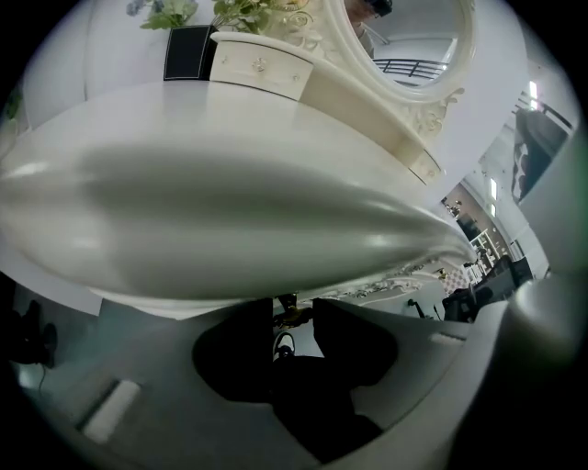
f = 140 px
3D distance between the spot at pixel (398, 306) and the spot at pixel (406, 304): 6.2 in
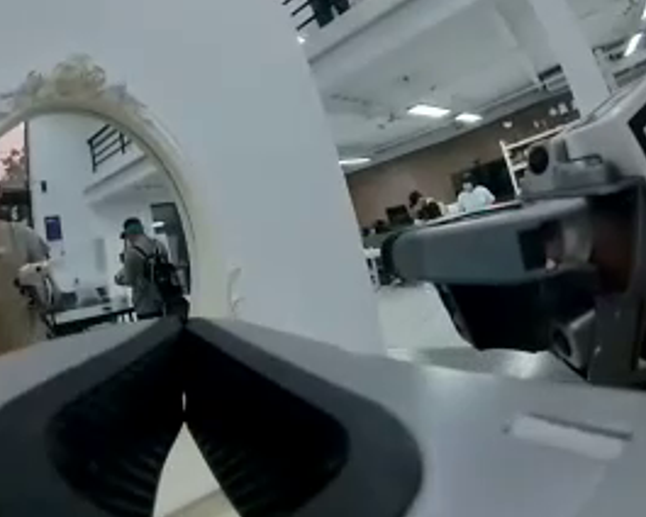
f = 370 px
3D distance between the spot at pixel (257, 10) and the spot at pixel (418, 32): 84.5 in
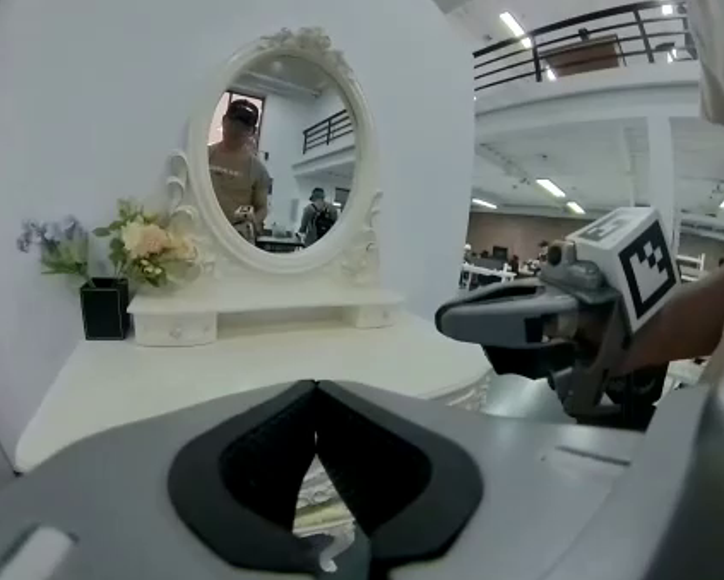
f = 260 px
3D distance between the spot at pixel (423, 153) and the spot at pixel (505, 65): 127.9 in
